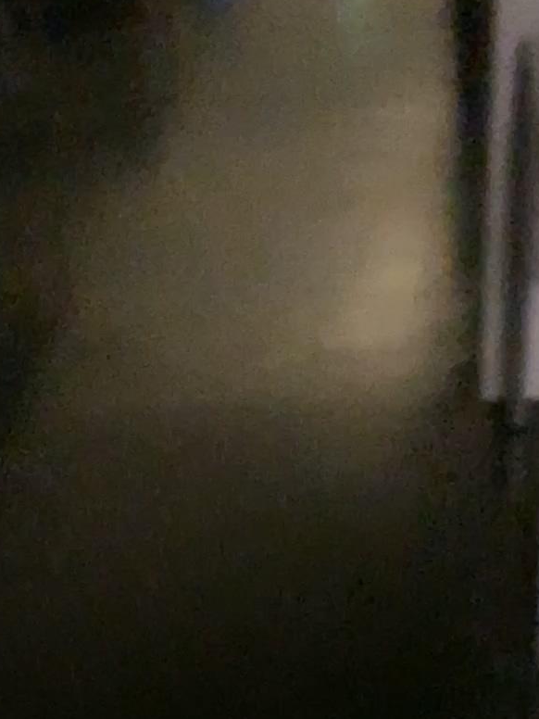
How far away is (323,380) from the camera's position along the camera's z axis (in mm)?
3147

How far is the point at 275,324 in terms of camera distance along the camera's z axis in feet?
11.2

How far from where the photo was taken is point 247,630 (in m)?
2.34

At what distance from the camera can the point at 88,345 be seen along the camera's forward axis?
11.0 feet

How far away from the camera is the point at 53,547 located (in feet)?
8.47

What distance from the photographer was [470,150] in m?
4.37

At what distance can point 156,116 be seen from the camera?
4.89m

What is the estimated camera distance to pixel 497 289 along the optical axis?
333 cm

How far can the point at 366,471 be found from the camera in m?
2.80
